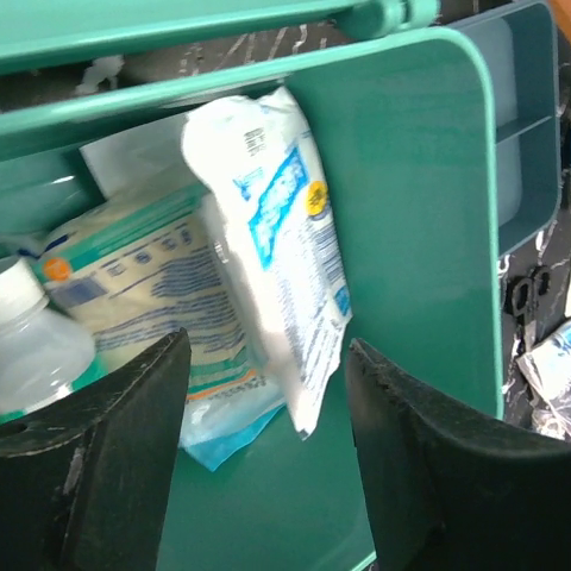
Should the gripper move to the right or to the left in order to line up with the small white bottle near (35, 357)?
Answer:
left
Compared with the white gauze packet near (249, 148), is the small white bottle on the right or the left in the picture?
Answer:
left
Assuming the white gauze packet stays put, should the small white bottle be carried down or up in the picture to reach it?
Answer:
up
